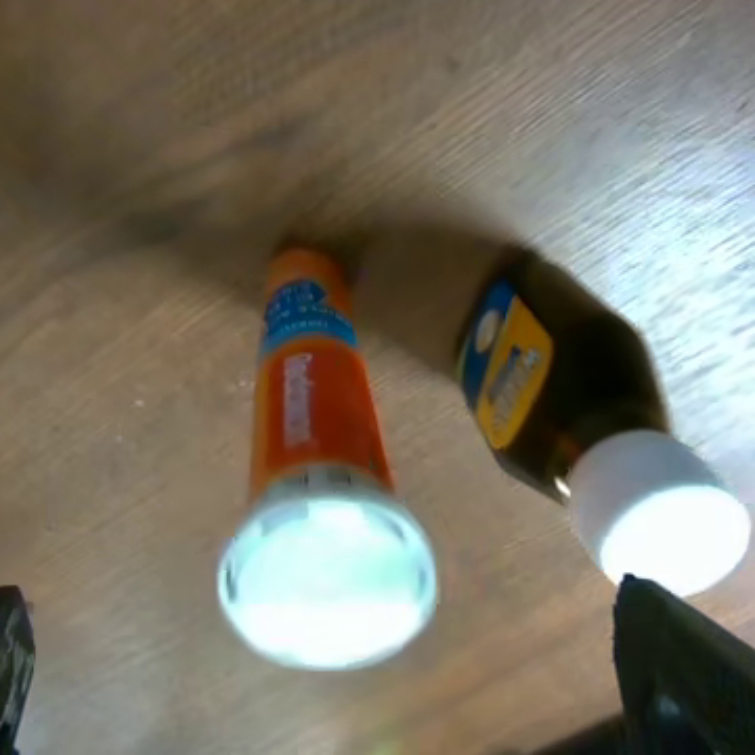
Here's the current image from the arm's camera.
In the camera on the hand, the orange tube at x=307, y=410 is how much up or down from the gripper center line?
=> Up 1.3 cm.
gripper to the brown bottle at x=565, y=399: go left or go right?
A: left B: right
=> B: right
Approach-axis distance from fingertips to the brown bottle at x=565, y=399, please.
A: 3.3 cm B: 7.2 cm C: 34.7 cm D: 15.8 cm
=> B: 7.2 cm
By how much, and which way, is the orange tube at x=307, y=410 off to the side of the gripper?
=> Right 0.2 cm.
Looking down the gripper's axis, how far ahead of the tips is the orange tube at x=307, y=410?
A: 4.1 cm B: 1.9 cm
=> A: 4.1 cm
